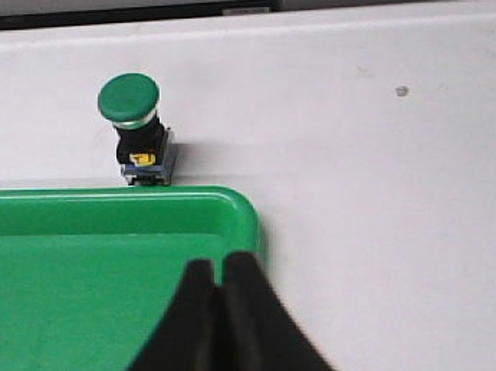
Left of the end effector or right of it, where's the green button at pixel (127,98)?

left

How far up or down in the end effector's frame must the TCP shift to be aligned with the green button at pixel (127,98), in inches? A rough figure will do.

3 down

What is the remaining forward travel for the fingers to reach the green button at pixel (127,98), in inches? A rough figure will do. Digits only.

12

